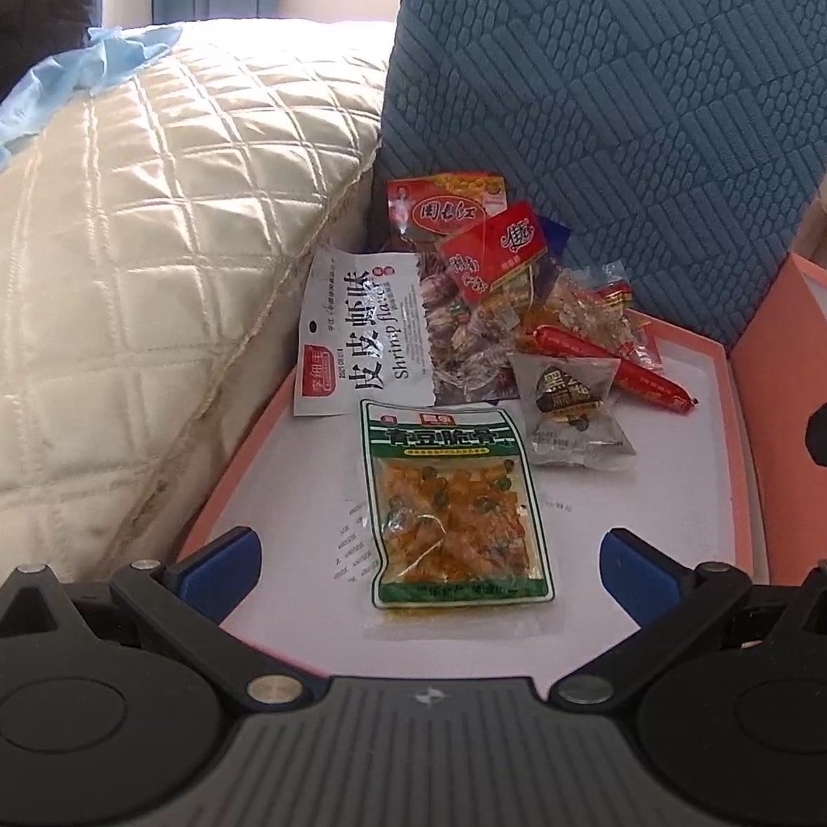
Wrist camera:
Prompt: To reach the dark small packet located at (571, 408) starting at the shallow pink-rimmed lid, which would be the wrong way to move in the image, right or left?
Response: right

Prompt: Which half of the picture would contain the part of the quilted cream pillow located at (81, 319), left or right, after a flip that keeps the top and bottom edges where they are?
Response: right

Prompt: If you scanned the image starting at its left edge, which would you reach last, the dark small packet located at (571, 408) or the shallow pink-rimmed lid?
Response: the shallow pink-rimmed lid

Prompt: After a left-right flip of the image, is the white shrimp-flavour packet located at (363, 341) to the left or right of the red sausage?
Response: right

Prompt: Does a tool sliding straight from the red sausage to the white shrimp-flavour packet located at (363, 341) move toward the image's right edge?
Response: no

